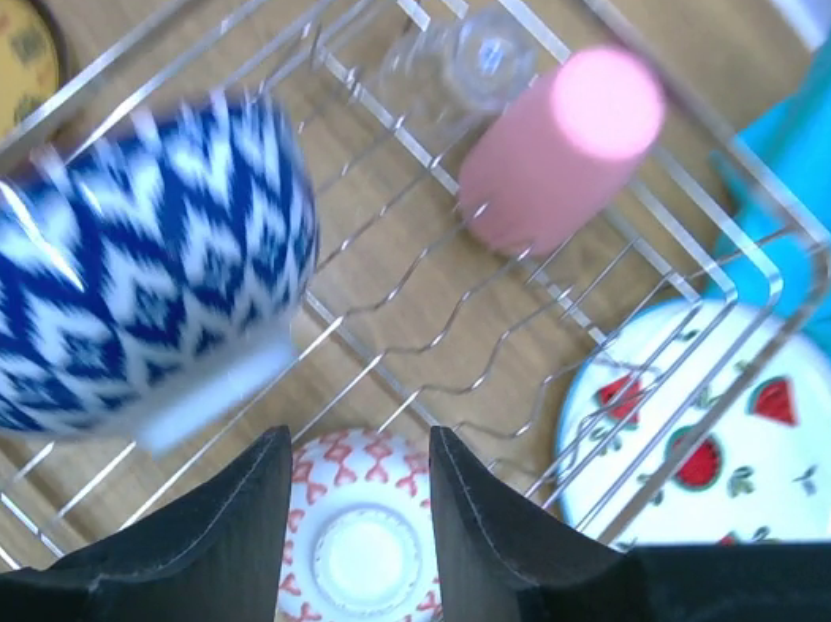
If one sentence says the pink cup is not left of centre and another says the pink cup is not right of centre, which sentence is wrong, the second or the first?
the second

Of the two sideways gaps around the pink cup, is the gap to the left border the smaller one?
no

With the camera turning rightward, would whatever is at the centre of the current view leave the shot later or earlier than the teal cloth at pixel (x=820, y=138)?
earlier

